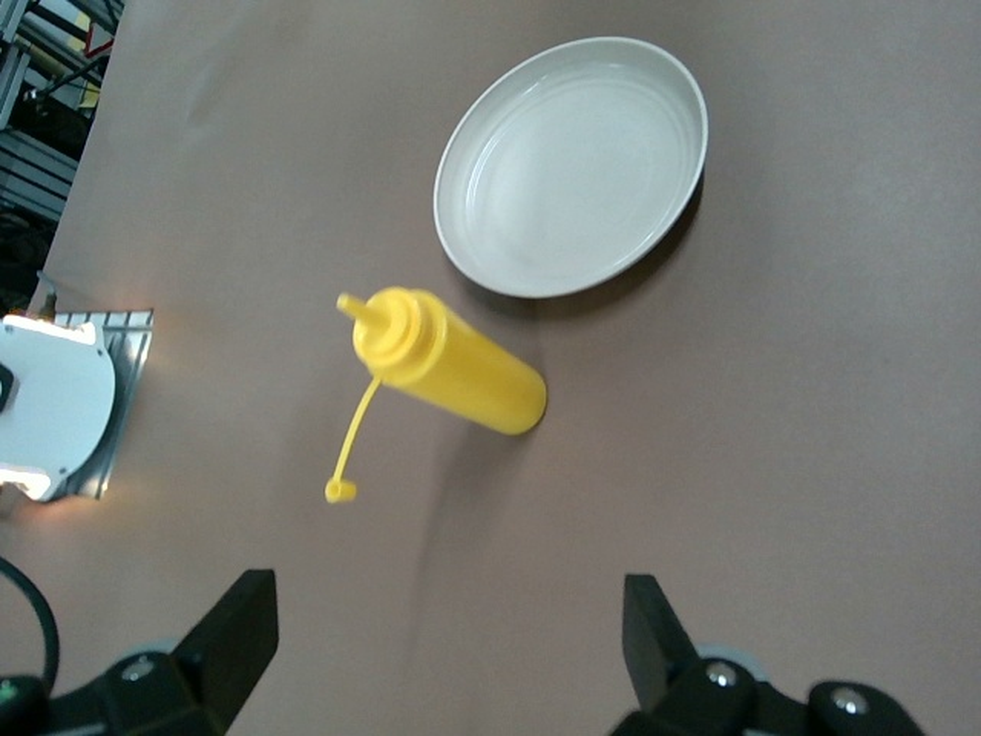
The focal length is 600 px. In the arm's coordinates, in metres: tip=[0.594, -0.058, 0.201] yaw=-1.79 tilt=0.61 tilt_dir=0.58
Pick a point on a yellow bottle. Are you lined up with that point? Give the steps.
Yellow bottle: pixel (417, 348)
Going straight down, the gripper lands at: (634, 566)
Error right in the image: about -0.054 m
Error up in the image: about 0.097 m
Image right, in the arm's axes = (cos(yaw), sin(yaw)) = (cos(-1.79), sin(-1.79)) = (-0.217, -0.976)
Image up, in the arm's axes = (-sin(yaw), cos(yaw)) = (0.976, -0.217)
Move = error right * image right + error up * image up = -0.054 * (-0.217, -0.976) + 0.097 * (0.976, -0.217) = (0.106, 0.032) m
Target = tip + move = (0.594, -0.058) + (0.106, 0.032) = (0.700, -0.026) m
Distance to move = sqrt(0.106^2 + 0.032^2) = 0.111 m
Lined up (within 0.02 m)? 0.111 >= 0.02, so no
